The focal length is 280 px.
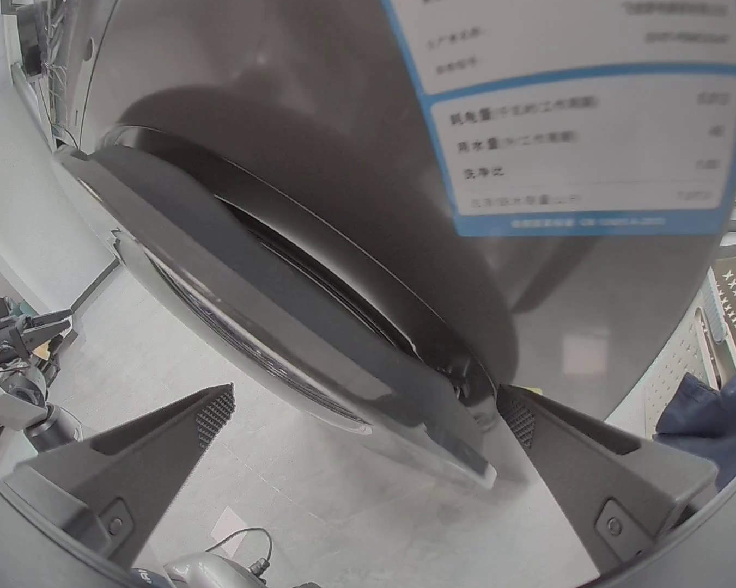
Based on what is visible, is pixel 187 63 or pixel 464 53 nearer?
pixel 464 53

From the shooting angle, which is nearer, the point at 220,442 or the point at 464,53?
the point at 464,53

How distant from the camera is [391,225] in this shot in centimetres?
8.3

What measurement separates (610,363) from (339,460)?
66.1 centimetres

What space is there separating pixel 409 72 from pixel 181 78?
0.260ft

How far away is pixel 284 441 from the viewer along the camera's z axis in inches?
27.71

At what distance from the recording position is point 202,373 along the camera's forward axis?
1000mm

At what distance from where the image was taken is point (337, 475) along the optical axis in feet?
1.977

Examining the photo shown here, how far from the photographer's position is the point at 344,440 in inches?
25.75

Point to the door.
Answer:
(303, 317)

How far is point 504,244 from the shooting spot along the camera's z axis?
7.1cm

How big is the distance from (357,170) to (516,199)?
0.136 feet

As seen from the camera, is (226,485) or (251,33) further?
(226,485)

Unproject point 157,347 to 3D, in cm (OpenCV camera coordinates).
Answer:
(-106.1, 31.1, 124.5)

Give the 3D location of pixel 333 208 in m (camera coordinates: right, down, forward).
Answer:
(-0.011, -0.028, 0.088)

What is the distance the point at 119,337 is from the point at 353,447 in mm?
1843

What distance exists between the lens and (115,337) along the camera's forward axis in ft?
5.102

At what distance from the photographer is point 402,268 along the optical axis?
9.8cm
